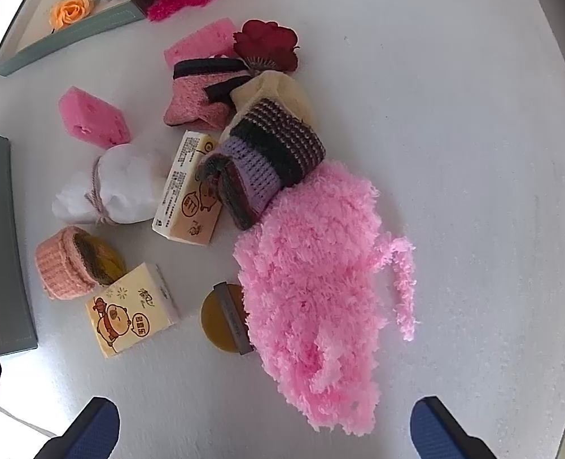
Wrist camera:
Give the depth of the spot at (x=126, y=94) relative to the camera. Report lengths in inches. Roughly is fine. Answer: around 12 inches
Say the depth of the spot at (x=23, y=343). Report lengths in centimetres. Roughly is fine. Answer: around 25 centimetres
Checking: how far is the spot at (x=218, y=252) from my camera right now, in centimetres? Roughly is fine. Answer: around 25 centimetres
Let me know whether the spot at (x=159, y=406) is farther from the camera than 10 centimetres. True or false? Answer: true
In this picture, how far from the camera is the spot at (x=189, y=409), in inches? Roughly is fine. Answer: around 9 inches
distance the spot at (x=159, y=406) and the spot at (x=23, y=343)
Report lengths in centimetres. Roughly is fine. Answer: around 16 centimetres
